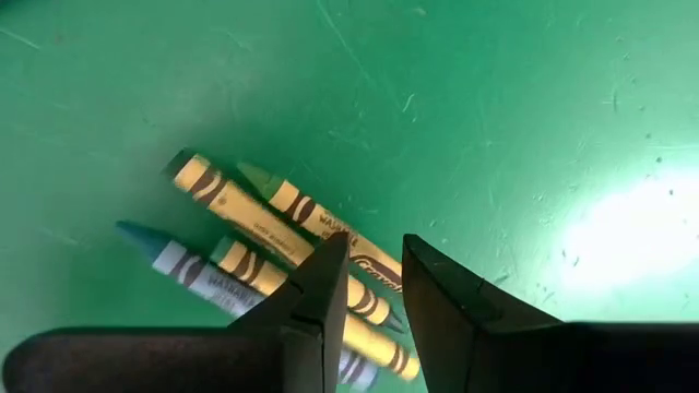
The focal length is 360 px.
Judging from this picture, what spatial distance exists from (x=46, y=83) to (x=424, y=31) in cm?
10.8

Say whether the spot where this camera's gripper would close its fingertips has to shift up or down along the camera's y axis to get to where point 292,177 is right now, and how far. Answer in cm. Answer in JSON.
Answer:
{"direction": "up", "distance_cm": 2.3}

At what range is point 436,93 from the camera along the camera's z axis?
0.122m

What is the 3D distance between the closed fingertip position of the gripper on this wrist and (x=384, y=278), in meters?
0.010

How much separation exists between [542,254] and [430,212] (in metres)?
0.058

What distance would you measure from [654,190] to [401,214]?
134mm

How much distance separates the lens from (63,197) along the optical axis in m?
0.089

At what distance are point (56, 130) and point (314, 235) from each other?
7.1 centimetres

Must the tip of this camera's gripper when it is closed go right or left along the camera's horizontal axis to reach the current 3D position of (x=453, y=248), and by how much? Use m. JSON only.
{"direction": "right", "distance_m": 0.028}

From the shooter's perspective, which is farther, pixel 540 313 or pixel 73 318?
pixel 73 318

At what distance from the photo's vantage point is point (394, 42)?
115 mm

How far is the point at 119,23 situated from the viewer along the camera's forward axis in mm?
90

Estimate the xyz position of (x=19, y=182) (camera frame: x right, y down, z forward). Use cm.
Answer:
(-8.0, -0.3, 8.6)

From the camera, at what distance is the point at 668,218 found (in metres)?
0.171

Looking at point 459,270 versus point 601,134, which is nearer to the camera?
point 459,270

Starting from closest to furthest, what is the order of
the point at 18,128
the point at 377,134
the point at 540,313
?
the point at 540,313, the point at 18,128, the point at 377,134

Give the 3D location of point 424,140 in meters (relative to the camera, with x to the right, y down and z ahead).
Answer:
(0.026, -0.018, 0.122)

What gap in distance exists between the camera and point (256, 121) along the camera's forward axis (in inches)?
4.06

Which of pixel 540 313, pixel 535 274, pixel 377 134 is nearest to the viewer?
pixel 540 313

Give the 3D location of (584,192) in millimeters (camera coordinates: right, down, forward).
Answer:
(101, 0, 150)

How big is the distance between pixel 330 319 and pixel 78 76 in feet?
0.282

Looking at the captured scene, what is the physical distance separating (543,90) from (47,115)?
161mm

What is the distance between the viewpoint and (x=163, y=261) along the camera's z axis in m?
0.093

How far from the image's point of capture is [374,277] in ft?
0.385

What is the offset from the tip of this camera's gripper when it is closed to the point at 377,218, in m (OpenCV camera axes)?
(-0.001, -0.010, 0.009)

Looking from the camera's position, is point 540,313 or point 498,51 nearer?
point 540,313

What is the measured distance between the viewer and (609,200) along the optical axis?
0.156 metres
